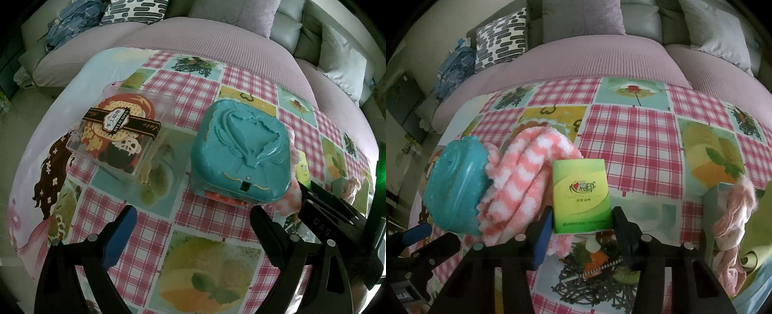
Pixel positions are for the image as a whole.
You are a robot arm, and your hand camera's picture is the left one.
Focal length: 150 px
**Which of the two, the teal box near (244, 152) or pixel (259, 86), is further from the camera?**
Pixel (259, 86)

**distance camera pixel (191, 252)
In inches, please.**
~5.8 inches

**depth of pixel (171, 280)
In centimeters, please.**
~13.2 centimeters

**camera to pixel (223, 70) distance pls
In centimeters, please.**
~26.2 centimeters

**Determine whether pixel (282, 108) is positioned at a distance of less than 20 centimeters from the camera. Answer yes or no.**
No

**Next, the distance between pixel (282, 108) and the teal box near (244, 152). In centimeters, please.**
~23.0 centimeters

